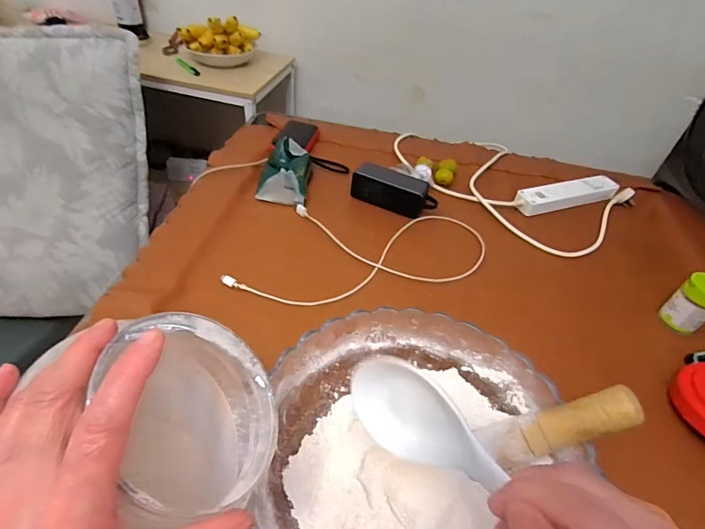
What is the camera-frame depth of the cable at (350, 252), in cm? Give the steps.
Opposite edges: (220, 280), (485, 247)
True size parallel to the image plane ≈ 41.4 cm
Size in the image = √((485 − 220)² + (280 − 247)²) = 267 px
Focal length ≈ 410 px
Depth = focal length × true size ÷ size in the image = 410 × 41.4 ÷ 267 = 63.6 cm
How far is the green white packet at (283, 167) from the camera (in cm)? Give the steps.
Opposite edges: (291, 138), (276, 204)
True size parallel to the image plane ≈ 11.9 cm
Size in the image = √((291 − 276)² + (204 − 138)²) = 68 px
Depth = focal length × true size ÷ size in the image = 410 × 11.9 ÷ 68 = 71.8 cm
